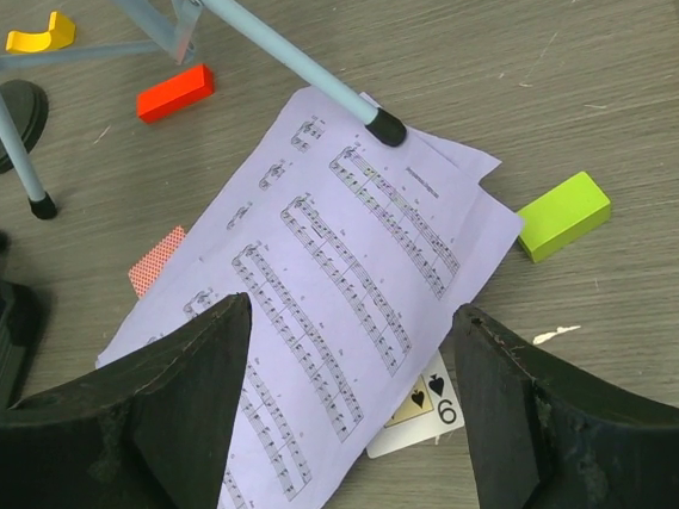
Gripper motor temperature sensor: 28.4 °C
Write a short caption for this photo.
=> Sheet music and toy blocks on a wooden surface
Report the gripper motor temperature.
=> The gripper motor temperature is 28.4 °C.
How far from the pages at column 351, row 242 is the red block at column 174, row 93 (cm)?
=> 24.2 centimeters
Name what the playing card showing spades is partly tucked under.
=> The sheet music
Estimate how far from the lens the pages at column 351, row 242 is. I need it in cm.
=> 33.4 centimeters
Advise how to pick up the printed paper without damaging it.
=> Lift the metal leg off first, then grip an edge gently
